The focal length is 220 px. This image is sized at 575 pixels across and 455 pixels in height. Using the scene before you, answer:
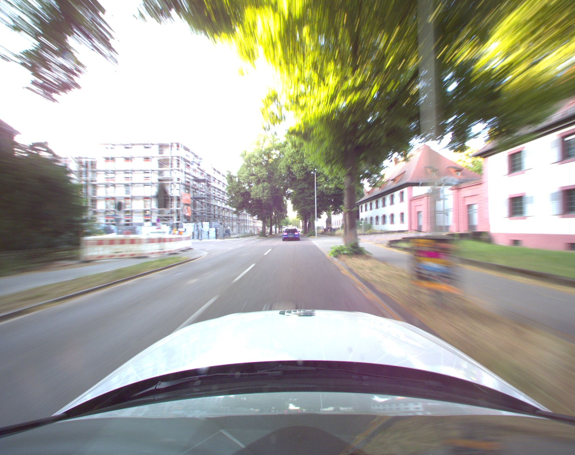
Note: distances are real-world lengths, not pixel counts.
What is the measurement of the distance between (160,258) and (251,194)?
26.6 m

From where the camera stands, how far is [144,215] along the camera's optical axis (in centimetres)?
3512

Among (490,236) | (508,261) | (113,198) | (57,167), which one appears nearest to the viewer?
(508,261)

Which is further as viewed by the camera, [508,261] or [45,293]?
[508,261]

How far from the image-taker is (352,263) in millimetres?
7959

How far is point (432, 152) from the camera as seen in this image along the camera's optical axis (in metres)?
3.75

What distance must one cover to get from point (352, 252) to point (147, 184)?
36.3 metres

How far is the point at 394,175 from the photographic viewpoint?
3808cm

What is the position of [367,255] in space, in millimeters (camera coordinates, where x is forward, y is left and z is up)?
(9258, -3373, -1165)

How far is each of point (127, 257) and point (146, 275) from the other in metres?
6.53

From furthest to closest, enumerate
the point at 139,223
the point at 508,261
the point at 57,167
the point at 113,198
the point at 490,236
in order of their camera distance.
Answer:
the point at 113,198 > the point at 139,223 > the point at 490,236 > the point at 57,167 > the point at 508,261

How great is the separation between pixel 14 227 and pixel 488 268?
17.3m

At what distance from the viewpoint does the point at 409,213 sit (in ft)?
93.9

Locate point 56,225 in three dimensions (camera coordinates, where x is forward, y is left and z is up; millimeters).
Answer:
(10395, 10469, 78)

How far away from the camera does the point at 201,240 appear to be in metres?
29.0

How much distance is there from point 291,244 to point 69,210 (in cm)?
1351

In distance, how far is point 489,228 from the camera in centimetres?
1657

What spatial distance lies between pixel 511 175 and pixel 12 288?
2473 cm

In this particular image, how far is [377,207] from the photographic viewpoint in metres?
40.2

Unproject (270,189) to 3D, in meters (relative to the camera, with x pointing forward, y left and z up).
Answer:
(33.20, 2.56, 5.67)

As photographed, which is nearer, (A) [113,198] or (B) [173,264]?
(B) [173,264]

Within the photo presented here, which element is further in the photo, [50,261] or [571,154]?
[571,154]

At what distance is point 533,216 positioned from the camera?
13.5 metres
